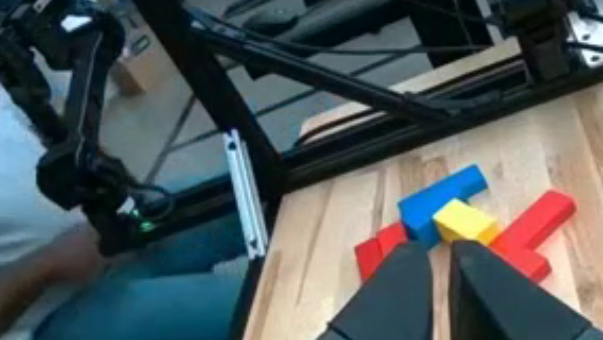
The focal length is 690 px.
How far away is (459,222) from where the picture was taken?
606mm

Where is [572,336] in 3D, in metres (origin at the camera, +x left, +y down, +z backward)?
(-0.028, 0.018, -0.070)

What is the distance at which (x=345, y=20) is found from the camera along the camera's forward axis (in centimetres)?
110.8

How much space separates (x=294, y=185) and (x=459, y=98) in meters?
0.229

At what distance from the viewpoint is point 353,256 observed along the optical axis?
2.291ft

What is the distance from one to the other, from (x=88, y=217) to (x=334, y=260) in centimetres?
39.7

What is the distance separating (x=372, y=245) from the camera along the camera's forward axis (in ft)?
2.191

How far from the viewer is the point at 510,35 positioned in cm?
72.1

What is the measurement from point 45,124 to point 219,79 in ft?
0.741

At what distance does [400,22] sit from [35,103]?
609mm

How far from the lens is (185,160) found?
331.3cm

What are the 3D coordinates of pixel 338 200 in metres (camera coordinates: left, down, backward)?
(-0.045, 0.035, -0.792)

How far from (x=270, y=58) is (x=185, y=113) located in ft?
10.088

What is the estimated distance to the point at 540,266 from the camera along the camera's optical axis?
0.538 meters

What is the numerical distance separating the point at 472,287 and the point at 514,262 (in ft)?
1.622

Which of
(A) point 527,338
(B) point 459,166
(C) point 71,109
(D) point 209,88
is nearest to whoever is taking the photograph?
(A) point 527,338

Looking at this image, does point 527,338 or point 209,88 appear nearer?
point 527,338

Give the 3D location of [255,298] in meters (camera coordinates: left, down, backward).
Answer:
(0.045, 0.132, -0.723)

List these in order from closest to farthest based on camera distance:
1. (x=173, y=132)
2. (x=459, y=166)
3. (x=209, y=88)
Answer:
(x=459, y=166), (x=209, y=88), (x=173, y=132)

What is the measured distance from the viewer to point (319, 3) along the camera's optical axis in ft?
3.860

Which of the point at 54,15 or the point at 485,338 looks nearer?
the point at 485,338

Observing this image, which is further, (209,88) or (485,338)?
(209,88)

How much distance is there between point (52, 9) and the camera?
31.36 inches
